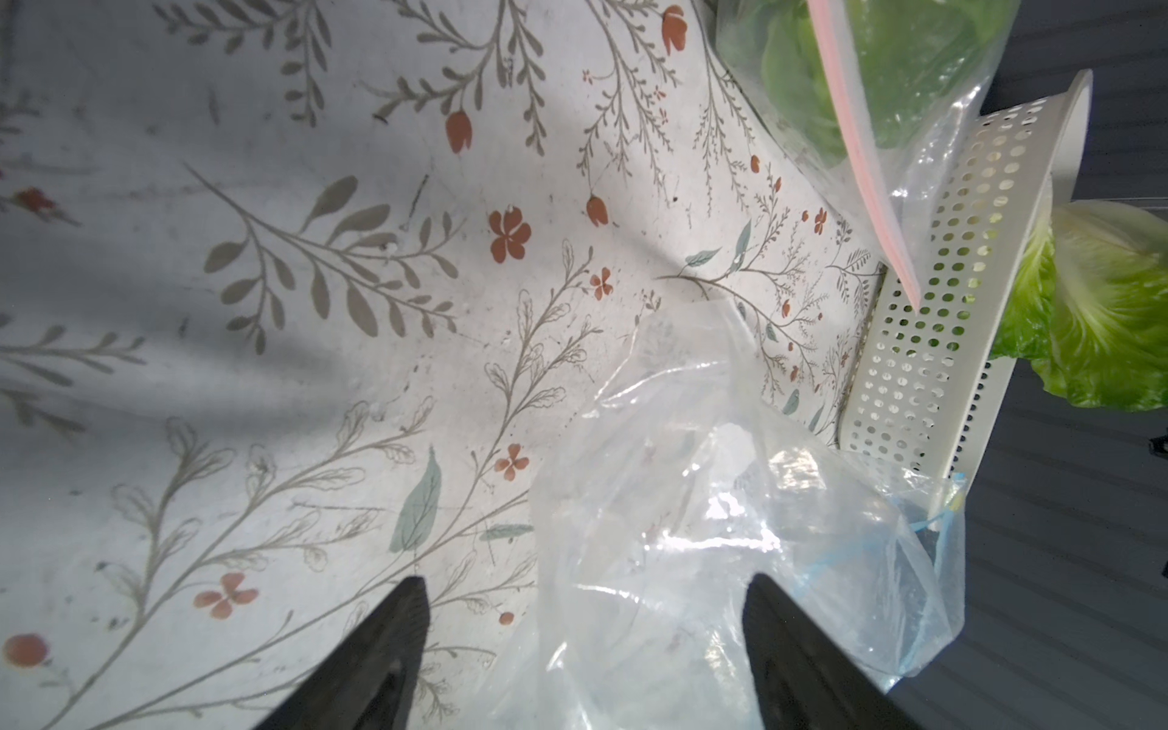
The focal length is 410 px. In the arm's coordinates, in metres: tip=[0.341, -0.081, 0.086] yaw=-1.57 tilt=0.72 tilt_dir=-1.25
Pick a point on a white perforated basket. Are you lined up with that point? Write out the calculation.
White perforated basket: pixel (936, 303)
Where the gripper would land if lowered vertically: (461, 476)
Offset right in the picture ≈ 0.375 m
Offset up in the picture ≈ 0.032 m
Picture right, in the arm's axes = (cos(yaw), sin(yaw)) = (cos(-1.57), sin(-1.57)) = (0.001, -1.000)
Picture up, in the arm's axes = (-sin(yaw), cos(yaw)) = (1.000, 0.001)
Move = offset right * picture right + offset up * picture up = 0.375 * (0.001, -1.000) + 0.032 * (1.000, 0.001) = (0.032, -0.375) m
Goal = tip + move = (0.341, -0.081) + (0.032, -0.375) = (0.373, -0.456) m
Distance to move = sqrt(0.032^2 + (-0.375)^2) = 0.376 m
Lined up (within 0.02 m)? 0.376 >= 0.02, so no
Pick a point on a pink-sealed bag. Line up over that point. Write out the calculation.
Pink-sealed bag: pixel (884, 75)
Where the gripper would land if lowered vertically: (461, 476)
Offset right in the picture ≈ 0.126 m
Offset up in the picture ≈ 0.125 m
Picture right, in the arm's axes = (cos(yaw), sin(yaw)) = (cos(-1.57), sin(-1.57)) = (0.001, -1.000)
Picture up, in the arm's axes = (-sin(yaw), cos(yaw)) = (1.000, 0.001)
Move = offset right * picture right + offset up * picture up = 0.126 * (0.001, -1.000) + 0.125 * (1.000, 0.001) = (0.125, -0.126) m
Goal = tip + move = (0.341, -0.081) + (0.125, -0.126) = (0.466, -0.207) m
Distance to move = sqrt(0.125^2 + (-0.126)^2) = 0.177 m
Lined up to begin with (within 0.02 m)? 0.177 >= 0.02, so no
